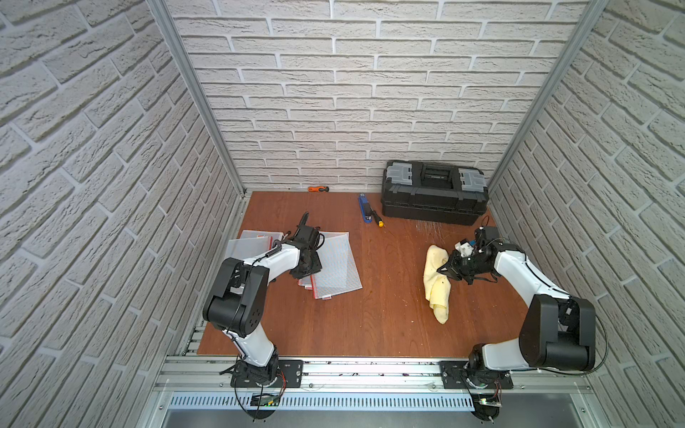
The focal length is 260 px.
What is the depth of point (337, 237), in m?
1.067
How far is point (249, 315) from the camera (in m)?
0.468
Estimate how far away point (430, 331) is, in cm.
84.0
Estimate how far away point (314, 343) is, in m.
0.814
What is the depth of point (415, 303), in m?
0.898
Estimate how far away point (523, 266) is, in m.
0.560
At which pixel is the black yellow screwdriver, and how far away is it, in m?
(380, 223), 1.087 m
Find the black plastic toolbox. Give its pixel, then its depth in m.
(447, 195), 0.987 m
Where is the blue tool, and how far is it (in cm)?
(367, 213), 109.1 cm
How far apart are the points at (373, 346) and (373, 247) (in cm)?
36.6
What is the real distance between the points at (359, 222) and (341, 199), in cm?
16.5
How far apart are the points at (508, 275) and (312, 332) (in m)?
0.593
